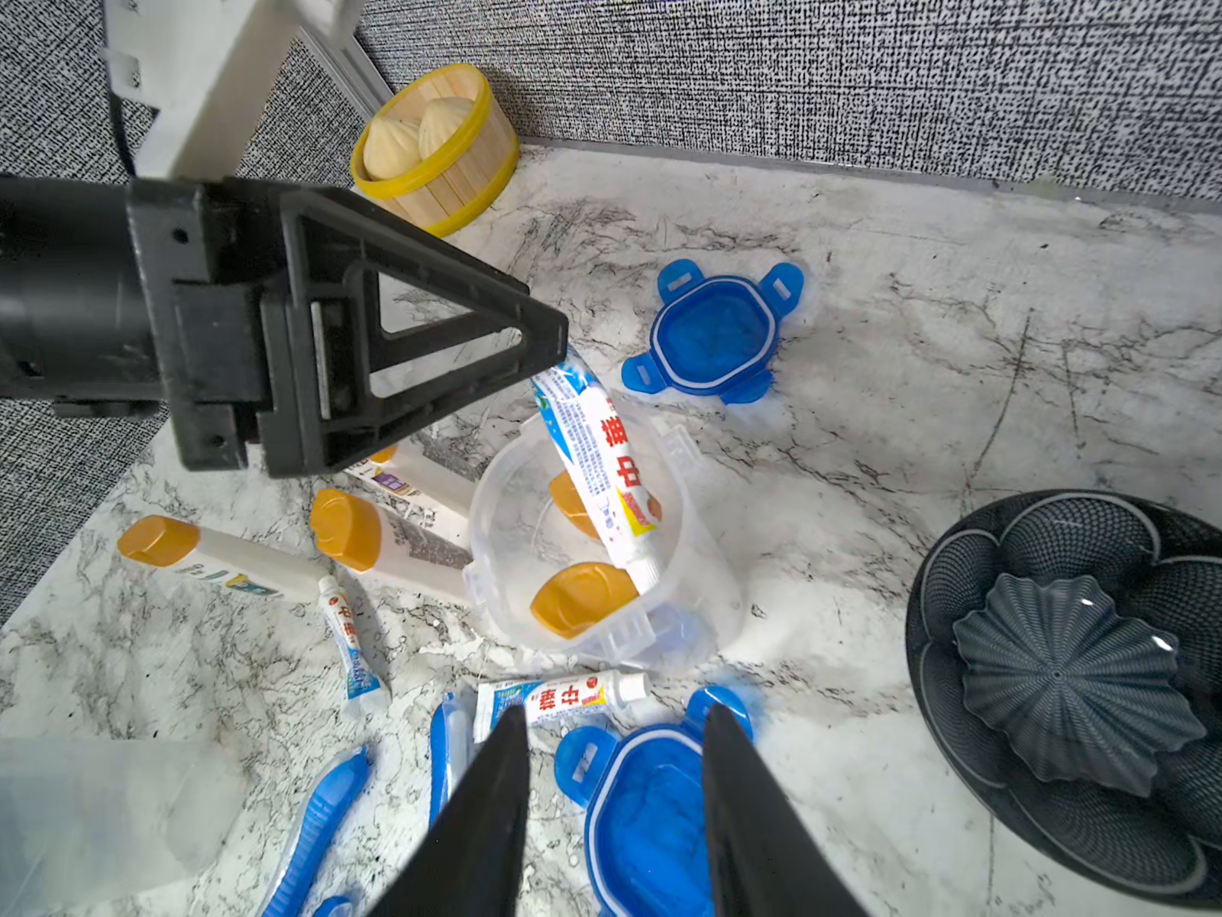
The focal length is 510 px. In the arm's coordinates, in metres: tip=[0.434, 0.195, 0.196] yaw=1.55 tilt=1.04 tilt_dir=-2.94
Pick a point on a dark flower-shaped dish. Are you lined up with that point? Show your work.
Dark flower-shaped dish: pixel (1141, 692)
Where the gripper would land if it went straight down: (752, 758)
Error right in the picture ≈ 0.148 m
Error up in the picture ≈ 0.020 m
Picture right, in the arm's axes = (cos(yaw), sin(yaw)) = (cos(1.55), sin(1.55)) = (0.021, 1.000)
Picture up, in the arm's axes = (-sin(yaw), cos(yaw)) = (-1.000, 0.021)
Move = error right × picture right + error up × picture up = 0.148 × (0.021, 1.000) + 0.020 × (-1.000, 0.021) = (-0.017, 0.148) m
Target = tip + move = (0.434, 0.195) + (-0.017, 0.148) = (0.417, 0.343) m
Distance to move = √((-0.017)² + 0.148²) = 0.149 m
Lined up (within 0.02 m)? 0.149 ≥ 0.02, so no
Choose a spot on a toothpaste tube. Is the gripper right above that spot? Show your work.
Toothpaste tube: pixel (586, 428)
Where the gripper would land if it went straight down: (752, 758)
Error right in the picture ≈ -0.025 m
Error up in the picture ≈ 0.088 m
Picture right, in the arm's axes = (cos(yaw), sin(yaw)) = (cos(1.55), sin(1.55)) = (0.021, 1.000)
Picture up, in the arm's axes = (-sin(yaw), cos(yaw)) = (-1.000, 0.021)
Move = error right × picture right + error up × picture up = -0.025 × (0.021, 1.000) + 0.088 × (-1.000, 0.021) = (-0.089, -0.023) m
Target = tip + move = (0.434, 0.195) + (-0.089, -0.023) = (0.345, 0.172) m
Distance to move = √((-0.089)² + (-0.023)²) = 0.092 m
Lined up (within 0.02 m)? 0.092 ≥ 0.02, so no
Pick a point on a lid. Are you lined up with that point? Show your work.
Lid: pixel (158, 539)
Where the gripper would land if it went straight down: (752, 758)
Error right in the picture ≈ -0.304 m
Error up in the picture ≈ 0.096 m
Picture right, in the arm's axes = (cos(yaw), sin(yaw)) = (cos(1.55), sin(1.55)) = (0.021, 1.000)
Picture up, in the arm's axes = (-sin(yaw), cos(yaw)) = (-1.000, 0.021)
Move = error right × picture right + error up × picture up = -0.304 × (0.021, 1.000) + 0.096 × (-1.000, 0.021) = (-0.102, -0.302) m
Target = tip + move = (0.434, 0.195) + (-0.102, -0.302) = (0.332, -0.107) m
Distance to move = √((-0.102)² + (-0.302)²) = 0.319 m
Lined up (within 0.02 m)? 0.319 ≥ 0.02, so no
